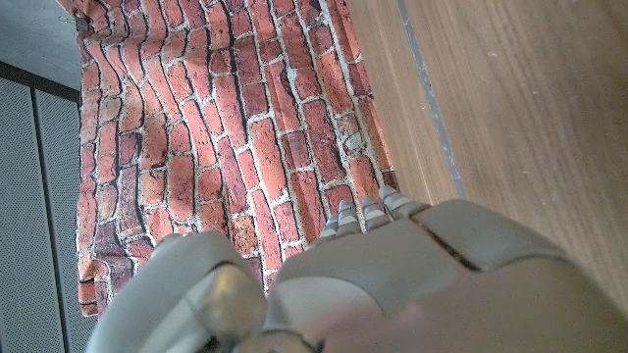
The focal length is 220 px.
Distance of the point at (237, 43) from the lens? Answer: 62.8 cm
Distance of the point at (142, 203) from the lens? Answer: 54.5 cm
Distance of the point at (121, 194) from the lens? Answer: 56.7 cm
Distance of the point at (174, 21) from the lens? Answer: 71.0 cm
